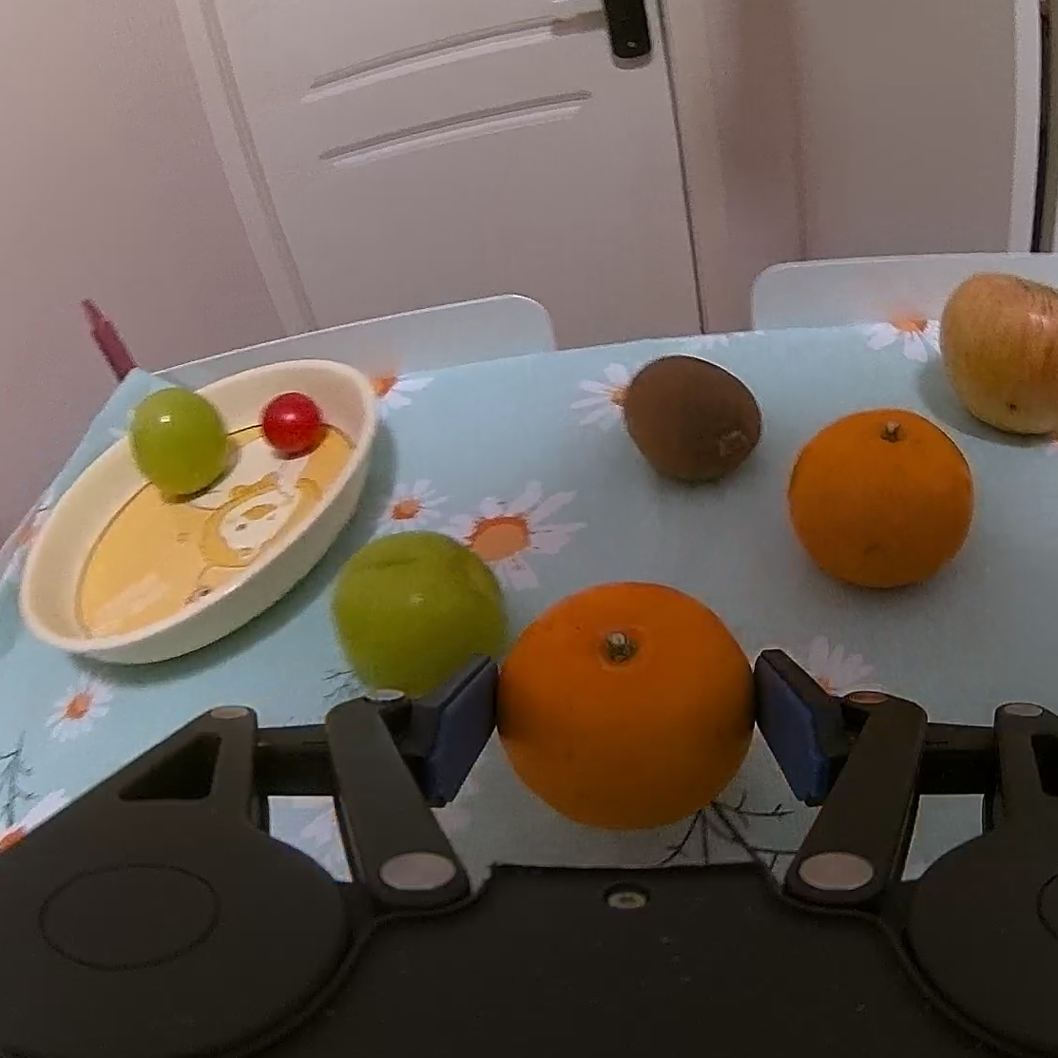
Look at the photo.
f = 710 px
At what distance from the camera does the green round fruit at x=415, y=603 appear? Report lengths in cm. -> around 18.7 cm
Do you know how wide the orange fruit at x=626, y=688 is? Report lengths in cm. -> around 5.1 cm
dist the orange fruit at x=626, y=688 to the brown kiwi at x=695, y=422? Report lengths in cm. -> around 14.7 cm
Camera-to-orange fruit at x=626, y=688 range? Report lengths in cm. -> around 12.8 cm
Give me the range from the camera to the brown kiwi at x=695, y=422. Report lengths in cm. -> around 25.7 cm
